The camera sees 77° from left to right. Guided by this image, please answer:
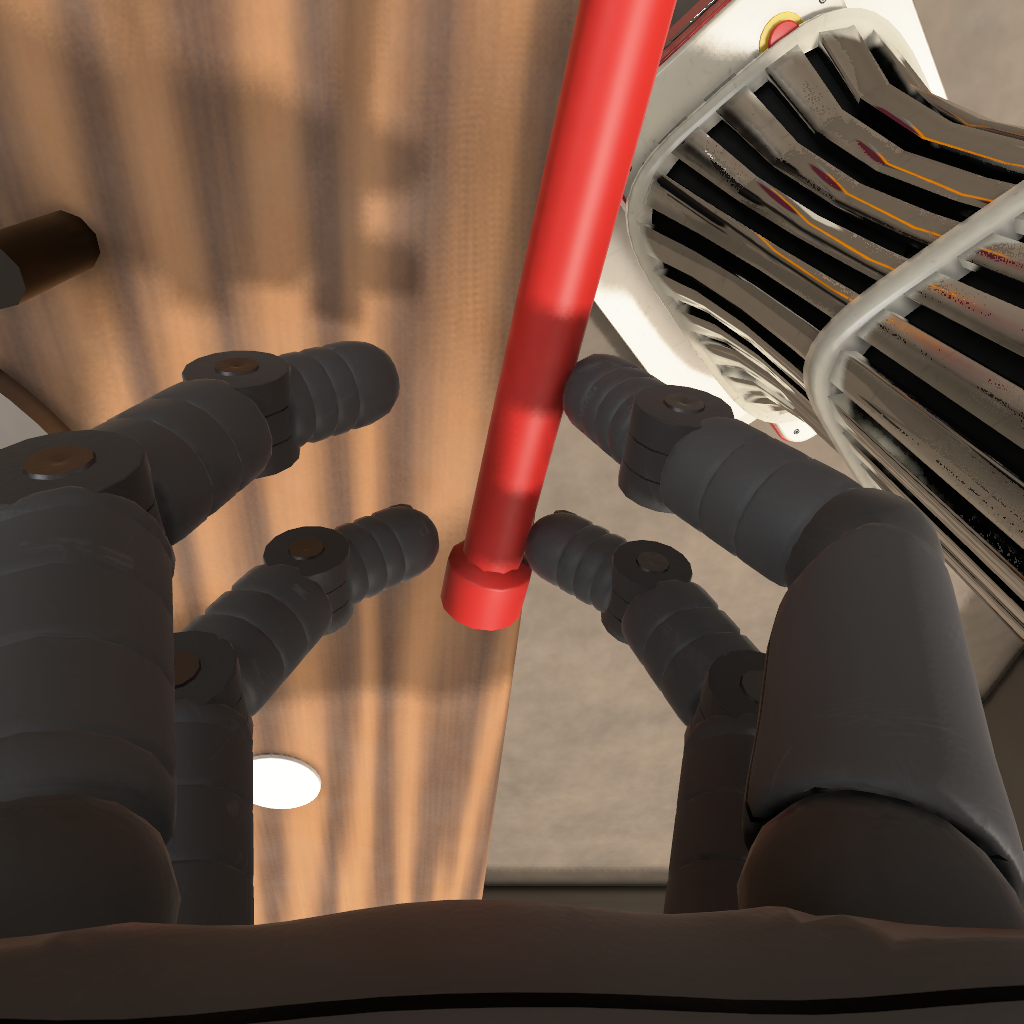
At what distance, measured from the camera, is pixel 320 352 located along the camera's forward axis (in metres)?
0.111

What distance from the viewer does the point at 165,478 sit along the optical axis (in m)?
0.081

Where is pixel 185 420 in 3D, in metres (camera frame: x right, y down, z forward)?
(-0.044, -0.012, 0.087)

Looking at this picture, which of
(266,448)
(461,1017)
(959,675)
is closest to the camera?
(461,1017)

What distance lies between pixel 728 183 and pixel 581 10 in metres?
0.658

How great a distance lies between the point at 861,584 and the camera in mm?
67

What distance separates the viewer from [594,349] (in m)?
1.091

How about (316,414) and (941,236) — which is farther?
(941,236)

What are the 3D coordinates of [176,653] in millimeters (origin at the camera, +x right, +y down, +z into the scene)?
(-52, 22, 99)

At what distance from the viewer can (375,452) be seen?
0.997ft

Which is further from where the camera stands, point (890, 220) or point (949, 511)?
point (890, 220)

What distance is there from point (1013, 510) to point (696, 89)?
588 millimetres

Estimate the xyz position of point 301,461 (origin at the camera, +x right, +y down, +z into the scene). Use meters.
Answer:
(-0.100, -0.024, 0.305)

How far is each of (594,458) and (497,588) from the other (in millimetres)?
1090

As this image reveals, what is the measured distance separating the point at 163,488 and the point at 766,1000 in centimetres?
8.0

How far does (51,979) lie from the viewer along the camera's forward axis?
0.031 m

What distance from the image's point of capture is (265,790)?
441 millimetres

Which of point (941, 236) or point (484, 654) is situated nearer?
point (484, 654)

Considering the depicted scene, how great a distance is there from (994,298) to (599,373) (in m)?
0.394

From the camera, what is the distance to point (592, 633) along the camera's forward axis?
4.841 ft

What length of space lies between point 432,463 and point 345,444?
42 mm

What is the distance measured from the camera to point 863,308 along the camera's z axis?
1.475ft

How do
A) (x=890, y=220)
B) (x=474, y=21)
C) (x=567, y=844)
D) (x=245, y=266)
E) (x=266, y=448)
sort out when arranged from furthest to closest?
(x=567, y=844) → (x=890, y=220) → (x=245, y=266) → (x=474, y=21) → (x=266, y=448)
